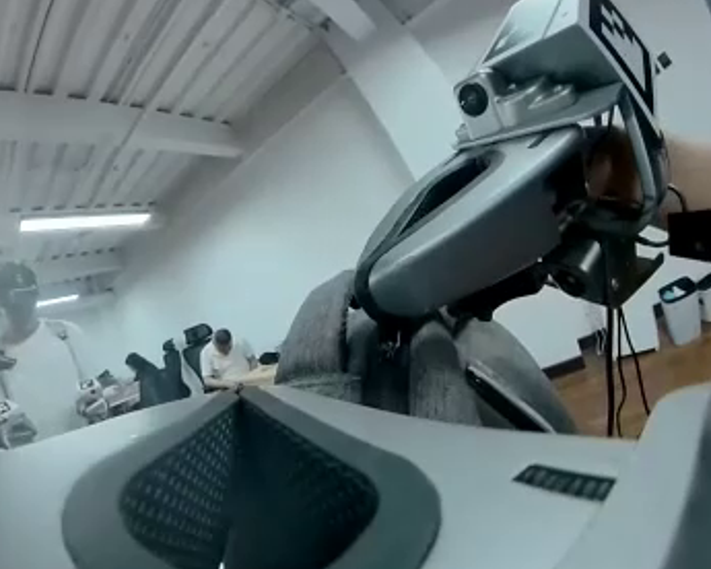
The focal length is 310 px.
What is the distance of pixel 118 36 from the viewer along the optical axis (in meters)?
1.08

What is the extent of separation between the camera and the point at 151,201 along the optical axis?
3240 millimetres

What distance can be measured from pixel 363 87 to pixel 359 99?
0.27m

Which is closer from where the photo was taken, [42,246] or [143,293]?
[42,246]

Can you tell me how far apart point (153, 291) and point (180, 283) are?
0.71 meters

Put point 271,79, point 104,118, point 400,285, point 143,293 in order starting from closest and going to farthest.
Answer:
point 400,285
point 104,118
point 271,79
point 143,293

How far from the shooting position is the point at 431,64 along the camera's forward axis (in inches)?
74.19

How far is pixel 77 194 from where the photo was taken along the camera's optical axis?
2219 mm

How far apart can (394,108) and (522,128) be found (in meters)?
2.24

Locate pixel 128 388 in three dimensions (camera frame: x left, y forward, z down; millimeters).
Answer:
(2444, 2888, 1319)

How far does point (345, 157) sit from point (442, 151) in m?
0.83

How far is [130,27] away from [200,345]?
274.5 cm

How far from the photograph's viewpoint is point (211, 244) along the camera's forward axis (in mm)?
3200

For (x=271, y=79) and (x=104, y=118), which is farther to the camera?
(x=271, y=79)

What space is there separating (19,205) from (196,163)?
1999mm

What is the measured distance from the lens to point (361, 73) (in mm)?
2042

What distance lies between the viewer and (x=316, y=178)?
261.7cm

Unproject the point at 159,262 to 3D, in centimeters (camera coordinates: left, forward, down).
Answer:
(259.4, 362.5, -23.0)

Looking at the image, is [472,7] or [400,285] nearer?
[400,285]

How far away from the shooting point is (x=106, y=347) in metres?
3.70

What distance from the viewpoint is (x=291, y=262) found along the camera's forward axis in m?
2.89

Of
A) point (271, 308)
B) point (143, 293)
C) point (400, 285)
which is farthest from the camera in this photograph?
point (143, 293)

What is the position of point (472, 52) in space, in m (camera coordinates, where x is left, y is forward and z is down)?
(-0.941, 1.912, -1.537)
